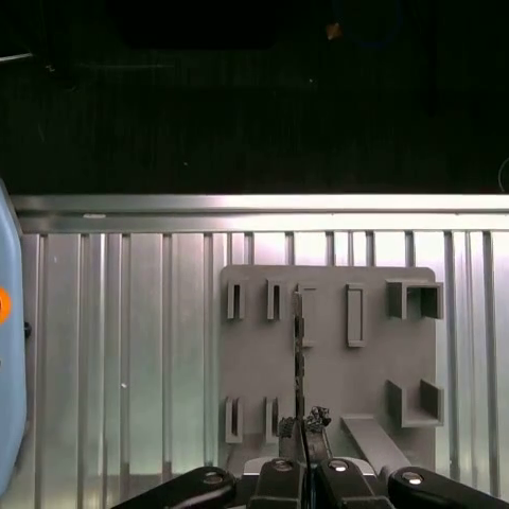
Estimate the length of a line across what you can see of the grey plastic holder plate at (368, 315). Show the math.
Real size ≈ 20.5 cm
Edges: (221, 370), (434, 370)
Size in pixels = 434 - 221 = 213 px
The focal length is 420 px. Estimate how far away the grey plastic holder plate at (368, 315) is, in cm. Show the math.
Depth = focal length * real size / size in pixels = 420 * 20.5 / 213 = 40.4 cm
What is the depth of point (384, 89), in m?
1.267
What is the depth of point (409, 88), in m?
1.271
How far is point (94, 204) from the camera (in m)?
0.407
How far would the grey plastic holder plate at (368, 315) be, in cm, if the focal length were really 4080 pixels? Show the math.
Depth = focal length * real size / size in pixels = 4080 * 20.5 / 213 = 392.7 cm
